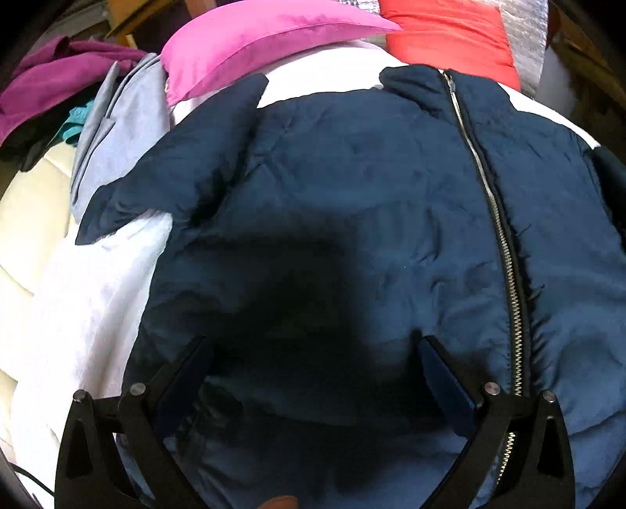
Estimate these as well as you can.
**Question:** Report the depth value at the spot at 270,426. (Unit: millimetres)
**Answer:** 93mm

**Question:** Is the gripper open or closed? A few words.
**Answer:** It is open.

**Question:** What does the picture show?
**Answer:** A dark padded garment with a metal zipper lies spread out on a white surface, with pink and red-orange pillows behind it, other fabrics to the left, and black gripper fingers in the foreground.

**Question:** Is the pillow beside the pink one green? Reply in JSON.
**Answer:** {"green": false, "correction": "The pillow beside the pink one is red-orange."}

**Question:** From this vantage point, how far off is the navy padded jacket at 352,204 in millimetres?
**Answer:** 147mm

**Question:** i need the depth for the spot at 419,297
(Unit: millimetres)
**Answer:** 110mm

